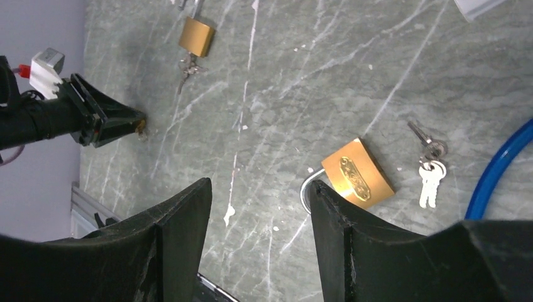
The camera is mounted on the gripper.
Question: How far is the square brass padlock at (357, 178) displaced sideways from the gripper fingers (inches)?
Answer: right by 3.7

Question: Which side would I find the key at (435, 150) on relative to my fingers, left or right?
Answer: right

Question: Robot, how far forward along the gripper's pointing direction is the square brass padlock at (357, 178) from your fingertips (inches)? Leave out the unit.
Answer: 3.0

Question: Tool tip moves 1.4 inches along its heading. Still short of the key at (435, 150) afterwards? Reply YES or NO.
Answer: YES

